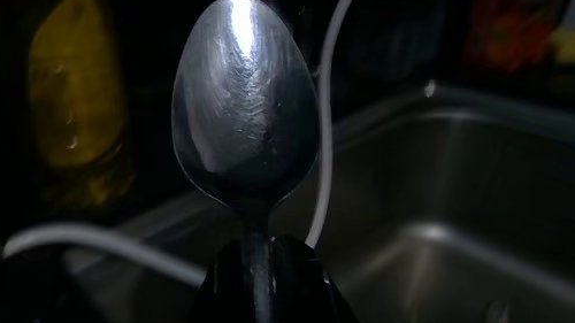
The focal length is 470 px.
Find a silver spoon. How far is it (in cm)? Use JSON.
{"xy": [244, 102], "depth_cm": 11.5}
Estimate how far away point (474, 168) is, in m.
0.584
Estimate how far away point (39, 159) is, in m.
0.366
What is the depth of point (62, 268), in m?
0.327
